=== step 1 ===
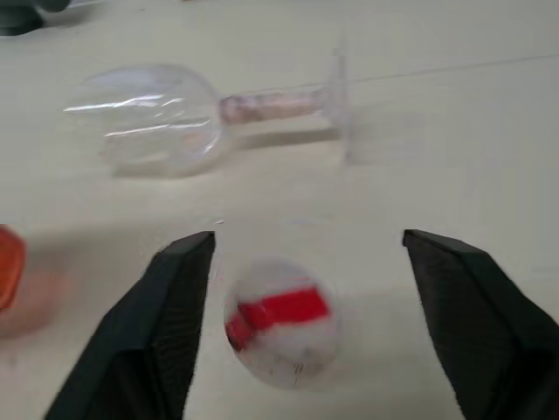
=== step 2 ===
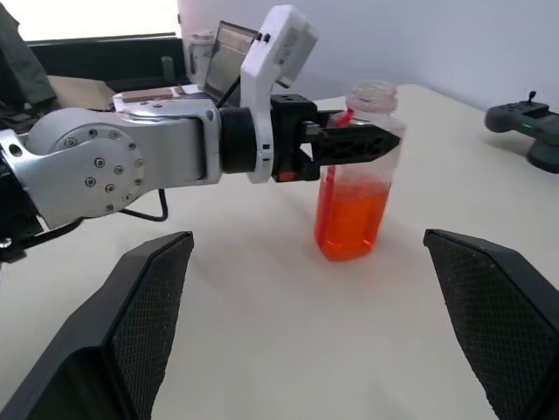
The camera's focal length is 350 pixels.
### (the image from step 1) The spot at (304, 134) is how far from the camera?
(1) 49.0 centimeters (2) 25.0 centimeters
(2) 25.0 centimeters

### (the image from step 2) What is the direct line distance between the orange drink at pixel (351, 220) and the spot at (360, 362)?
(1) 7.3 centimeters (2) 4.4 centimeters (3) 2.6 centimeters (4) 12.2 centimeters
(4) 12.2 centimeters

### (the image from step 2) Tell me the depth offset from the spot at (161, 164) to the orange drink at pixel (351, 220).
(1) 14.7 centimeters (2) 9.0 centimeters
(2) 9.0 centimeters

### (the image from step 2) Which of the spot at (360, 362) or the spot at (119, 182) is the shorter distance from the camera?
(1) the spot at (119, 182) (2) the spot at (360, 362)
(1) the spot at (119, 182)

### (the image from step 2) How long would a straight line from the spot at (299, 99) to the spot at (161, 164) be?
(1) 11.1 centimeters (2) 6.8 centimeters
(1) 11.1 centimeters

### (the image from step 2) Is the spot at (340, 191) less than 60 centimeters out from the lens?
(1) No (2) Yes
(2) Yes

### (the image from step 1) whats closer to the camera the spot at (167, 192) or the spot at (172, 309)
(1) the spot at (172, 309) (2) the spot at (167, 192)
(1) the spot at (172, 309)

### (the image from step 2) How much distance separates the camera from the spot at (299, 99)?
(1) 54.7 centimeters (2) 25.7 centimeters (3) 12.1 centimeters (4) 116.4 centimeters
(2) 25.7 centimeters

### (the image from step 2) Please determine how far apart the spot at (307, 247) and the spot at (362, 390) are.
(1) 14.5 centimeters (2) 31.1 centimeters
(1) 14.5 centimeters

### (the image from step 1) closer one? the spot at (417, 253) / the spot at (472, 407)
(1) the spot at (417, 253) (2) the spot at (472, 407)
(2) the spot at (472, 407)

